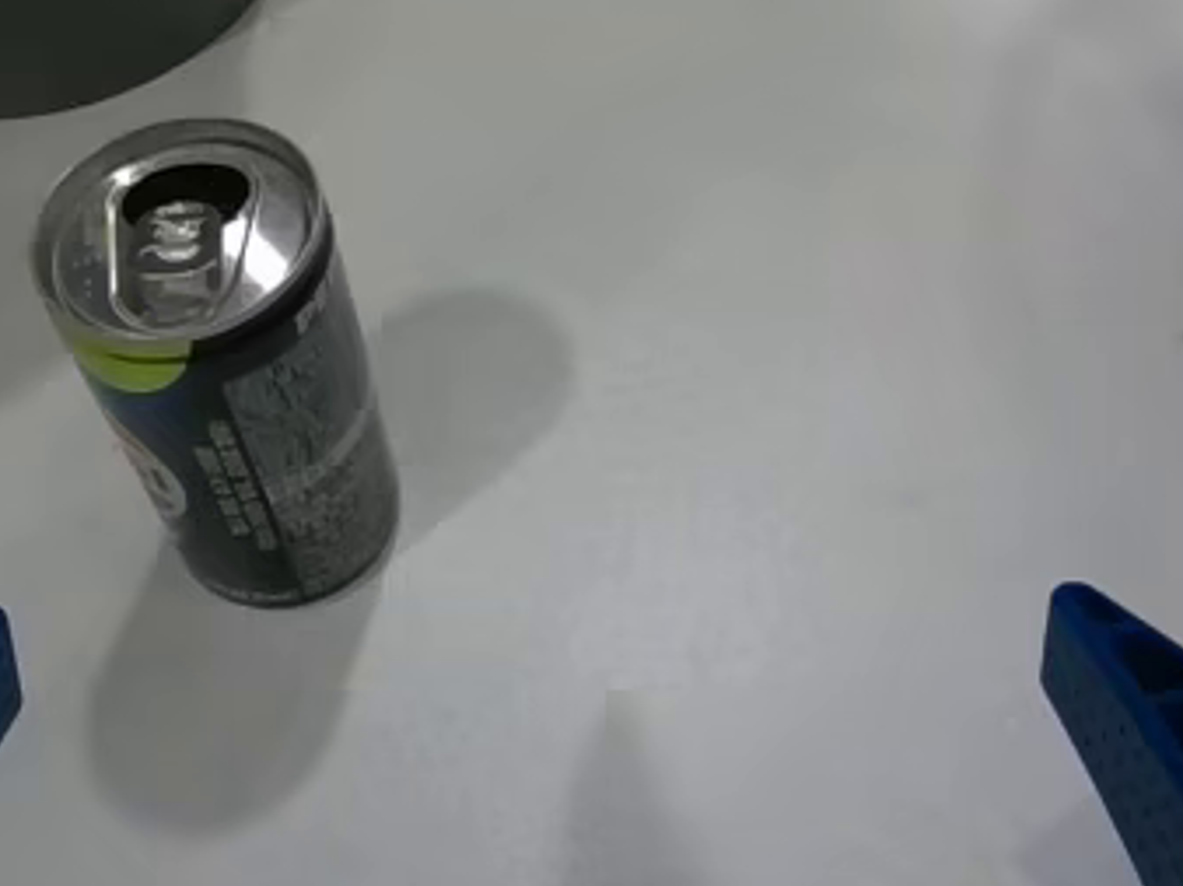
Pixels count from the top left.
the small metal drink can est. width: 4.9 centimetres
